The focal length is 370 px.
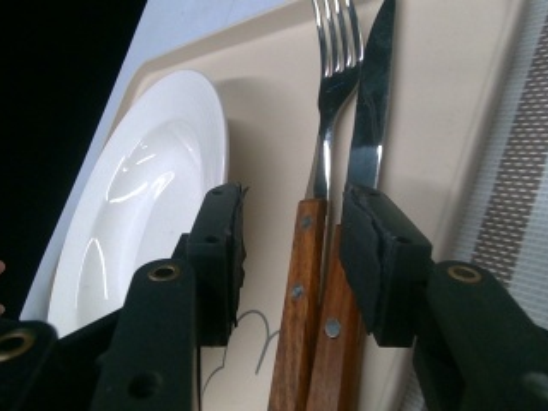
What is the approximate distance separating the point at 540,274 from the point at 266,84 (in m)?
0.165

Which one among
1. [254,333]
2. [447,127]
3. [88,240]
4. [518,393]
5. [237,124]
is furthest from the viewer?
[88,240]

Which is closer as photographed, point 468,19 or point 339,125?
point 468,19

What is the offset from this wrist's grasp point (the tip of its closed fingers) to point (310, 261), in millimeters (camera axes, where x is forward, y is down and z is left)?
(26, 14, -8)

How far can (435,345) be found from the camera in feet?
0.213

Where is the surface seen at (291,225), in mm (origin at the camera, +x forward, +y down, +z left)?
(166, 9, -8)

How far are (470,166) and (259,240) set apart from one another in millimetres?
97

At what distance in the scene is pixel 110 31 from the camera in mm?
591

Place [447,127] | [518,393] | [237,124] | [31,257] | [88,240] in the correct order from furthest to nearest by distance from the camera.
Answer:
[31,257] → [88,240] → [237,124] → [447,127] → [518,393]

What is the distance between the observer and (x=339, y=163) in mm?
156

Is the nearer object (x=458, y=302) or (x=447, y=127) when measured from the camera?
(x=458, y=302)

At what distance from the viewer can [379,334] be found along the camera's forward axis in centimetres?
7.8

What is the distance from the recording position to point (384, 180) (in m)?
0.137

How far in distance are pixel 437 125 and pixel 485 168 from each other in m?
0.022

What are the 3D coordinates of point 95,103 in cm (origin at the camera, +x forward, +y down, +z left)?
(58.1, -16.2, 28.5)

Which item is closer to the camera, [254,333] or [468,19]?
[468,19]

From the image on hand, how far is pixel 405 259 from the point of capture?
7.2cm

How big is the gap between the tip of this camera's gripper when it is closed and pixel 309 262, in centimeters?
3.0

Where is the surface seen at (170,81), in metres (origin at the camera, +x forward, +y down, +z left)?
(0.237, -0.080, 0.067)

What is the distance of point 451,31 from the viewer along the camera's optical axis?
135 mm

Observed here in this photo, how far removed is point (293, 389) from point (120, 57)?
614 mm

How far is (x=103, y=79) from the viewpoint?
0.587m

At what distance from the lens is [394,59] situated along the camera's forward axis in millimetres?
151

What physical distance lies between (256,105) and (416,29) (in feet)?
0.321

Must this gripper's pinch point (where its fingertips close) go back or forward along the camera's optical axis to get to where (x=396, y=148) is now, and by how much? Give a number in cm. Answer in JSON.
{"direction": "forward", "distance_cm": 2.5}

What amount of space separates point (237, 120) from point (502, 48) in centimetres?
14.7

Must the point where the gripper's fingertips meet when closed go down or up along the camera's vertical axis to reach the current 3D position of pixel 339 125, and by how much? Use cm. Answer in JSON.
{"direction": "up", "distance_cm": 4.1}
